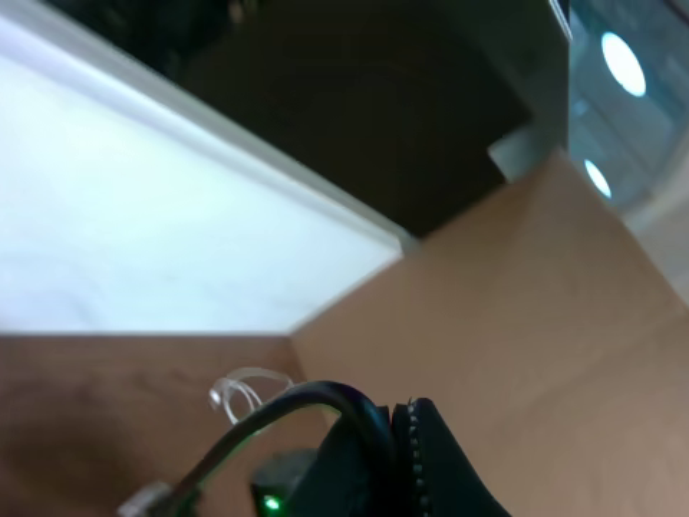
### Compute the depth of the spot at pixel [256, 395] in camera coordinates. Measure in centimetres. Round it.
From the lens, the spot at pixel [256, 395] is about 93 cm away.

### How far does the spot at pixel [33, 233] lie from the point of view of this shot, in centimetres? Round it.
The camera is separated from the spot at pixel [33, 233] by 48 cm.

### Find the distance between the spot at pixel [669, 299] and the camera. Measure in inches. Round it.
The depth of the spot at pixel [669, 299] is 32 in.

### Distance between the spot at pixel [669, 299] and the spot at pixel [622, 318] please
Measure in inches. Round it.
The distance of the spot at pixel [669, 299] from the spot at pixel [622, 318] is about 4 in.

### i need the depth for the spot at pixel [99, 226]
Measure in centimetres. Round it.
Along the camera's viewing axis, the spot at pixel [99, 226] is 52 cm out.

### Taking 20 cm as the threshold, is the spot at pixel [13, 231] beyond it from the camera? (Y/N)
Y.

